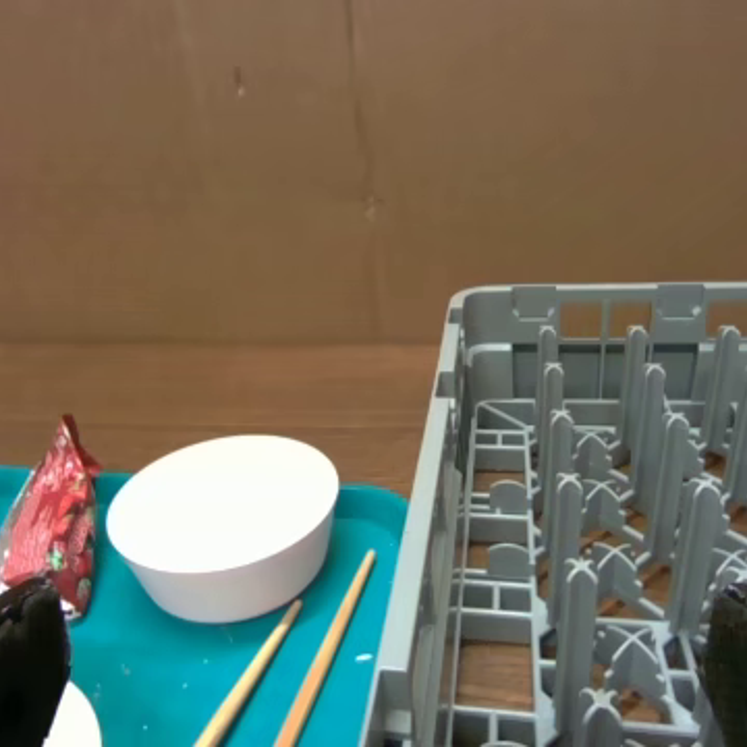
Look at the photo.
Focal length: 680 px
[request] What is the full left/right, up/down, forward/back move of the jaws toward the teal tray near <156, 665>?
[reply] 107 millimeters left, 184 millimeters down and 155 millimeters forward, relative to the hand.
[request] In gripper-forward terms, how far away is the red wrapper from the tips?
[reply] The red wrapper: 207 millimeters.
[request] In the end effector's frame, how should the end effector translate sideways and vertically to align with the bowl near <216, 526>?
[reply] To center the bowl near <216, 526> on the tool axis, the gripper moves 93 millimeters left and 160 millimeters down.
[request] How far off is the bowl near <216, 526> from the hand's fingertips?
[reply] 295 millimeters away.
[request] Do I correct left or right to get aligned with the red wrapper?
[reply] The answer is left.
